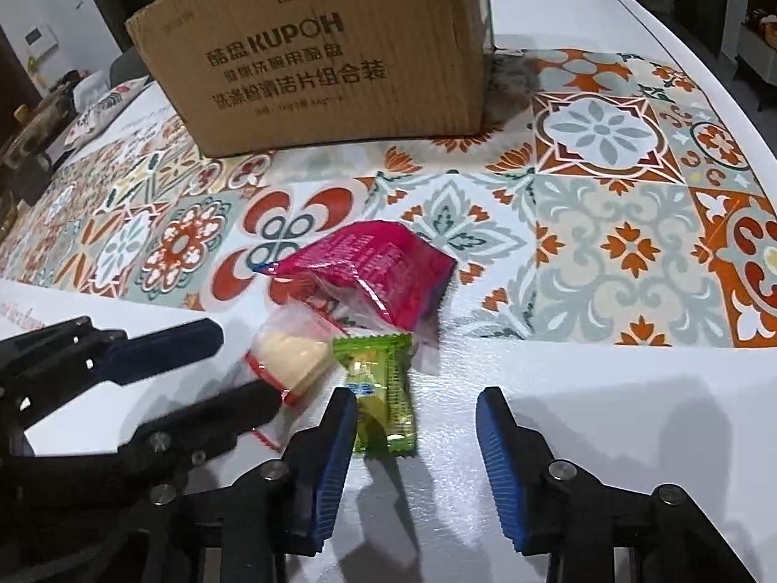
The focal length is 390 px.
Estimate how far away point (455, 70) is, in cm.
18.2
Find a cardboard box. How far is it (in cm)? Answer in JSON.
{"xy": [347, 25], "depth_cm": 16.7}
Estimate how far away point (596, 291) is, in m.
0.151
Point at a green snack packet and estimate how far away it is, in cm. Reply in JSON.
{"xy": [376, 361], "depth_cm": 13.9}
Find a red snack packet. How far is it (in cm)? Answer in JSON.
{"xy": [396, 273], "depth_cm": 14.3}
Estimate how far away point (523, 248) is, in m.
0.171
